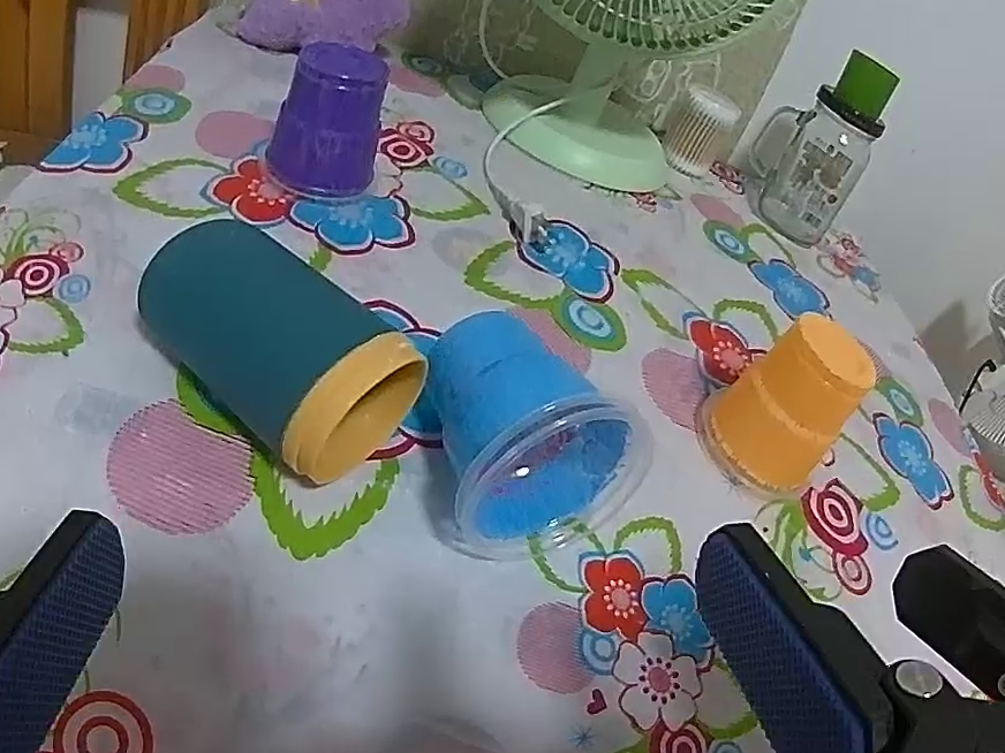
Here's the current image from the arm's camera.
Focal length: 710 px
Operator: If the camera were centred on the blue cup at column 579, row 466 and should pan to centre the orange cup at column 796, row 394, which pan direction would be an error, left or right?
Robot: left
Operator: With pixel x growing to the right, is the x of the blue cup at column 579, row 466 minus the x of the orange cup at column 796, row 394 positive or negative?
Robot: negative
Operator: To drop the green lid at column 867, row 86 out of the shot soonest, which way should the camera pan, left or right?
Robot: left
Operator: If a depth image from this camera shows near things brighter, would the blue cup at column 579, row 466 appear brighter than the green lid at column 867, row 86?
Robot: yes
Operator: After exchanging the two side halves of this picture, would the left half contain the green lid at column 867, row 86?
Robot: yes
